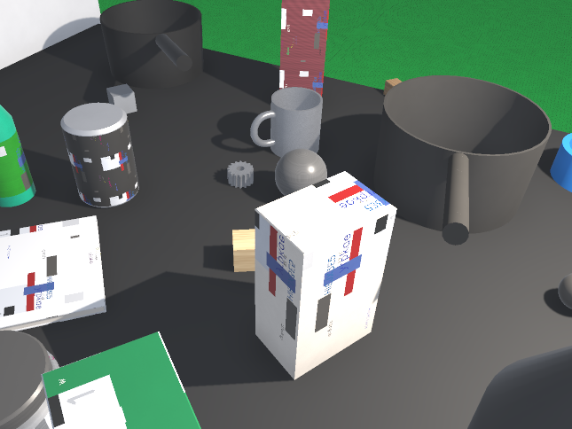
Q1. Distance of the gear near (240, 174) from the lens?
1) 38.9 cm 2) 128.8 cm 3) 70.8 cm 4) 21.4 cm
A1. 3

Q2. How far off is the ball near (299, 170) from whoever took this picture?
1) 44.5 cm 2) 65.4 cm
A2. 2

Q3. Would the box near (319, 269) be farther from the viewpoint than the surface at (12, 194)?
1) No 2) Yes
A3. 1

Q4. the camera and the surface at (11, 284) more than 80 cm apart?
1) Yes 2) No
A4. 2

